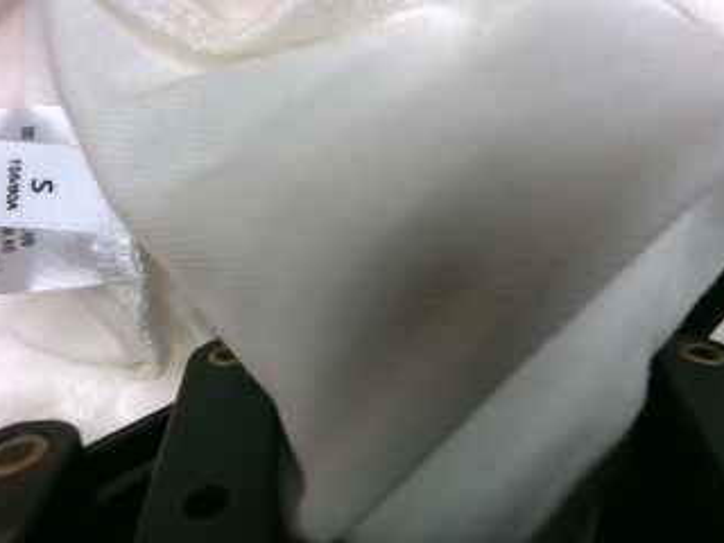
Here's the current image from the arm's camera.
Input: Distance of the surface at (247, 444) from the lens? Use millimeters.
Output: 61 millimeters
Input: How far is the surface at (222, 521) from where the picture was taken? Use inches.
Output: 2.0 inches
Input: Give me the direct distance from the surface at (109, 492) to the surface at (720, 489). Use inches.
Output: 2.9 inches
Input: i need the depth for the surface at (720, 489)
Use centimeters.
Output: 5.1 centimeters
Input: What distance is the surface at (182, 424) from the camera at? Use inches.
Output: 2.5 inches
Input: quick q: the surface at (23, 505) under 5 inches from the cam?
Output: yep
